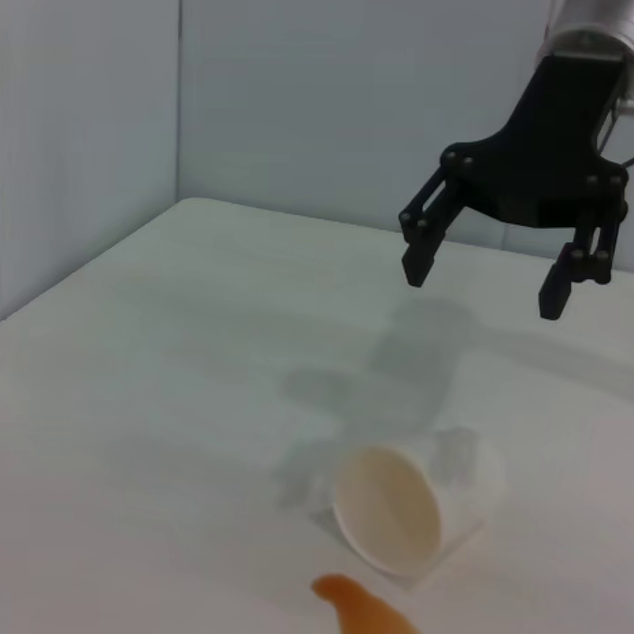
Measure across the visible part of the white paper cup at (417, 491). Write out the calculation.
Actual size ≈ 7.2 cm
Endpoints: (379, 445), (459, 542)
Size in the image = √((459 − 379)² + (542 − 445)²) = 126 px
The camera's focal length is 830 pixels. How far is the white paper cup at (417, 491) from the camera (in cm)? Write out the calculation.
Depth = focal length × actual size ÷ size in the image = 830 × 7.2 ÷ 126 = 47.4 cm
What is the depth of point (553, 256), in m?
0.906
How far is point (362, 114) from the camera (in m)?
0.903
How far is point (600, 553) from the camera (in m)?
0.483
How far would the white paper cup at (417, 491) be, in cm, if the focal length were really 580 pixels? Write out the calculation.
Depth = focal length × actual size ÷ size in the image = 580 × 7.2 ÷ 126 = 33.1 cm
